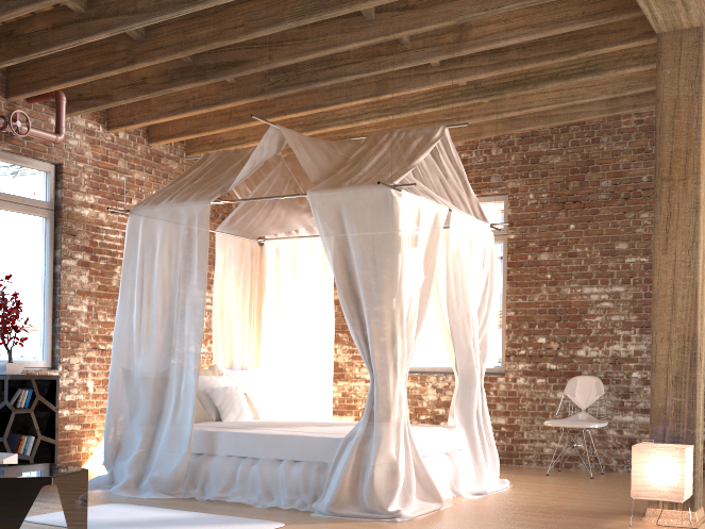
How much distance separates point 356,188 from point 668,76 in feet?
6.91

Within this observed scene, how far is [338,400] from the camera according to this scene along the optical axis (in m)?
10.1

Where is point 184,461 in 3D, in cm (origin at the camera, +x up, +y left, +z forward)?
(-138, 117, 645)

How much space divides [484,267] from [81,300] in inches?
142

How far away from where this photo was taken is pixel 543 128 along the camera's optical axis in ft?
30.6

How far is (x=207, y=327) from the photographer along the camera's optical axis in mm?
10000

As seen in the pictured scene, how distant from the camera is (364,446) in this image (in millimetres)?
5930

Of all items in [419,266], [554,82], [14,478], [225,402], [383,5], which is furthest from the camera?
[554,82]

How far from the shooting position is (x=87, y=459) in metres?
8.33

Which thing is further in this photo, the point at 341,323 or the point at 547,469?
the point at 341,323

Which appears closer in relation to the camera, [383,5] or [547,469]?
[383,5]

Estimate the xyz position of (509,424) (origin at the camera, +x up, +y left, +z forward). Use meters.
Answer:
(-1.57, -1.55, 9.14)

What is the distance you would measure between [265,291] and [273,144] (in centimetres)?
206

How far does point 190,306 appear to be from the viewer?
6683 millimetres

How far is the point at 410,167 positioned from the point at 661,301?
1.84 m

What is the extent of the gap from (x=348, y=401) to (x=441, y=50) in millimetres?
4188

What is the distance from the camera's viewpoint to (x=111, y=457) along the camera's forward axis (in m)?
6.81

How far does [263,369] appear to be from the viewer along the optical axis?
340 inches

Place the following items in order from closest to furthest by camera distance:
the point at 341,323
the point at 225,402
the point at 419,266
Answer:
the point at 419,266 < the point at 225,402 < the point at 341,323

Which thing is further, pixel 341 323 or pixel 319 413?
pixel 341 323

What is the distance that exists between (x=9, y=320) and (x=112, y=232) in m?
1.59

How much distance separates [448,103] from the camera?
333 inches

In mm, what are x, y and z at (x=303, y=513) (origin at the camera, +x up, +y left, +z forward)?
(-1599, 308, 5909)
